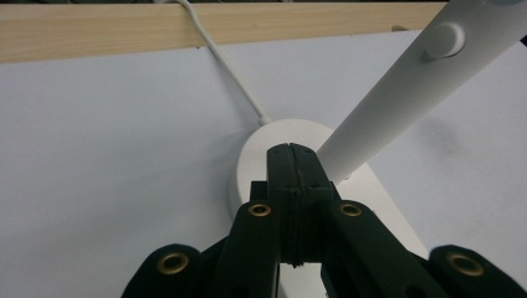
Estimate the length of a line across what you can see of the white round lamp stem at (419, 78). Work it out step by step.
Real size ≈ 2.0 cm
Edge pixels: (402, 56), (438, 102)
Size in the image = √((438 − 402)² + (102 − 56)²) = 58 px
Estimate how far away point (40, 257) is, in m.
0.137
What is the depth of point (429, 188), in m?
0.241
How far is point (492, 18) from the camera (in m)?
0.069
